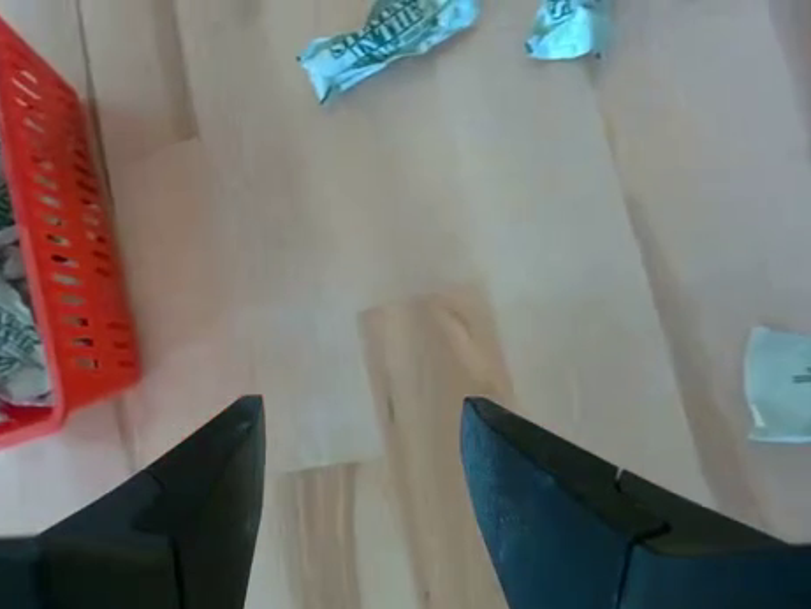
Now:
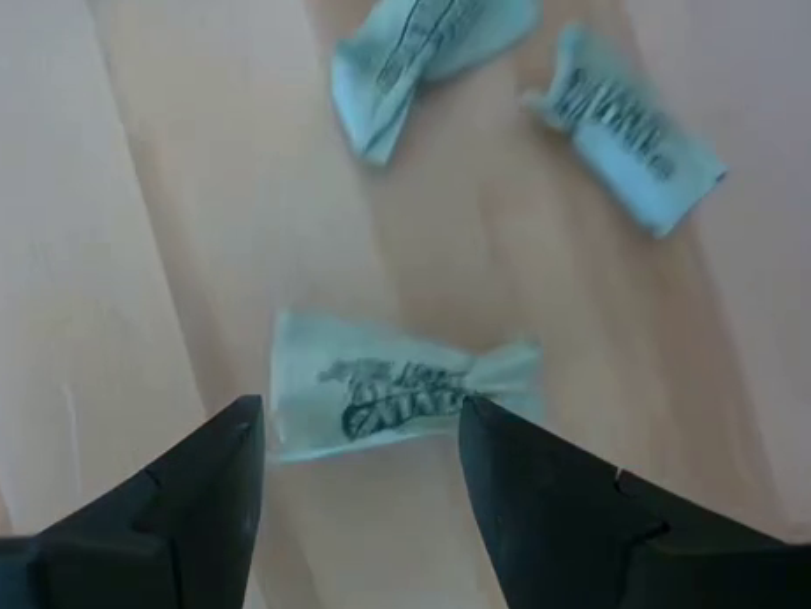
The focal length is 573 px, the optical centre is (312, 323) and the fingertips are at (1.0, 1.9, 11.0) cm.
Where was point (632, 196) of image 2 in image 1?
out of view
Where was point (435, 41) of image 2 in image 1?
out of view
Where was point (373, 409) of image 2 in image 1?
out of view
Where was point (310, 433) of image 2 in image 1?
[786, 423]
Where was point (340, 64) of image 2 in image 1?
out of view
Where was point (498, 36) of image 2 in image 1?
out of view
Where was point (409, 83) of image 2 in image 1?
out of view
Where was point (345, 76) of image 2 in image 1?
out of view
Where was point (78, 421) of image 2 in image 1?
[581, 398]
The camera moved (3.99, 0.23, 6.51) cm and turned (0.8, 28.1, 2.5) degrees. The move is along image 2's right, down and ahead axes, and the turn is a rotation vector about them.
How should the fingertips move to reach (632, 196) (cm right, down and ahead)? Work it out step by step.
Same point in image 1: out of view, so can't triangulate
Depth: about 12.2 cm
Right of the camera = (x - centre x) * depth / focal length = (632 - 312) * 12.2 / 573 = 6.8 cm
Down from the camera = (y - centre y) * depth / focal length = (196 - 323) * 12.2 / 573 = -2.7 cm
From the fingertips = (right, down, depth) - fingertips = (6.8, -2.7, 12.2) - (1.0, 1.9, 11.0) = (5.8, -4.6, 1.2) cm
Would closing now pinch that exact spot? no
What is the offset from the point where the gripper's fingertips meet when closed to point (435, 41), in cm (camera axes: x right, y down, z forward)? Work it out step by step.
Same point in image 1: out of view, so can't triangulate
Depth: about 11.6 cm
Right of the camera = (x - centre x) * depth / focal length = (435 - 312) * 11.6 / 573 = 2.5 cm
Down from the camera = (y - centre y) * depth / focal length = (41 - 323) * 11.6 / 573 = -5.7 cm
From the fingertips = (right, down, depth) - fingertips = (2.5, -5.7, 11.6) - (1.0, 1.9, 11.0) = (1.5, -7.6, 0.6) cm
Would closing now pinch that exact spot? no
